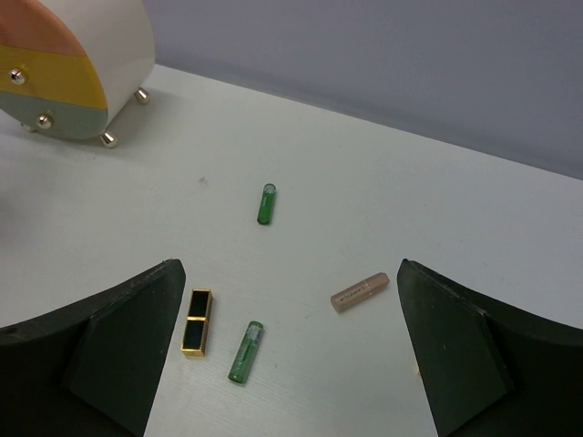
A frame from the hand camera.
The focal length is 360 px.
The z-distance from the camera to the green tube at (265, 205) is 52.6 centimetres.
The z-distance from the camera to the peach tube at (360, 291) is 44.5 centimetres.
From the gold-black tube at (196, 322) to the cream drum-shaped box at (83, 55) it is 37.3 centimetres.
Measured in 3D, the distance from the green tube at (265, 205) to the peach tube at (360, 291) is 18.3 centimetres.
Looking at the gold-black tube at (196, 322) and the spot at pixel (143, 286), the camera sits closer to the spot at pixel (143, 286).
